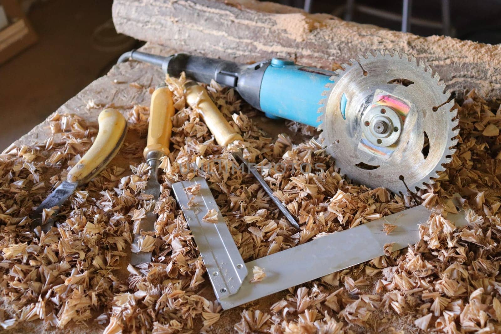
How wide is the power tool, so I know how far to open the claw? 13.7 centimetres
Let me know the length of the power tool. 39.9 centimetres
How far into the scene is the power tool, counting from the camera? 68.6 centimetres
